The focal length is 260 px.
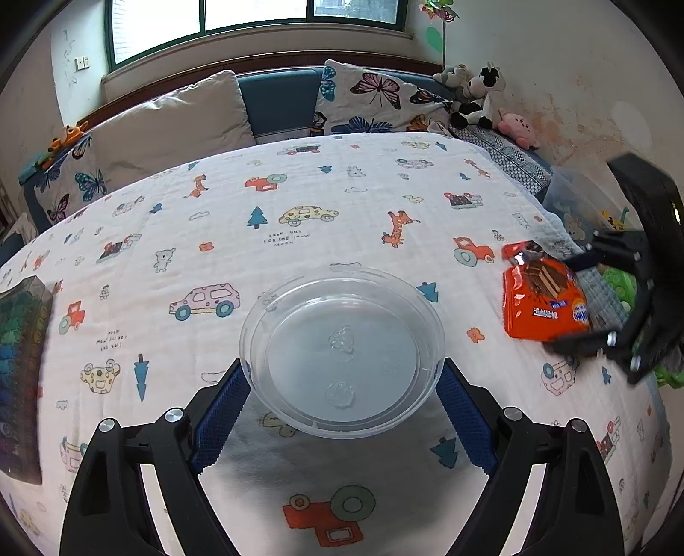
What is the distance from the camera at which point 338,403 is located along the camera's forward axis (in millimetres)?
109

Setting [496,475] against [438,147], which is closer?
[496,475]

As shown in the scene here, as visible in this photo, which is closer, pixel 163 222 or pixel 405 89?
pixel 163 222

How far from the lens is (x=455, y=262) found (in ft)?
0.649

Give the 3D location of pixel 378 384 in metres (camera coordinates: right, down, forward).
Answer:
(0.017, 0.042, 0.114)

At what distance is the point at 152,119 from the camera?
0.566 m

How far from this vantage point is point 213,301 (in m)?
0.165

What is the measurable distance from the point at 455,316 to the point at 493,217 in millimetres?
151

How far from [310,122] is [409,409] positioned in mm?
1060

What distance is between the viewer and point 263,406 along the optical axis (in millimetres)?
127

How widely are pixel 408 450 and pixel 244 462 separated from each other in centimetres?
8.5

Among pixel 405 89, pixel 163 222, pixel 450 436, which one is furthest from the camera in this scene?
pixel 405 89

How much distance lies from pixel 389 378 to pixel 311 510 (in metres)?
0.079

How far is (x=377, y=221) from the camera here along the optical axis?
8.71 inches

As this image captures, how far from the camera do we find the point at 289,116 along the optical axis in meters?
0.843

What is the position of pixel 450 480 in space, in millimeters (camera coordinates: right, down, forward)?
(58, 101, 105)

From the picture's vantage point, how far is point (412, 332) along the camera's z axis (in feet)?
0.419
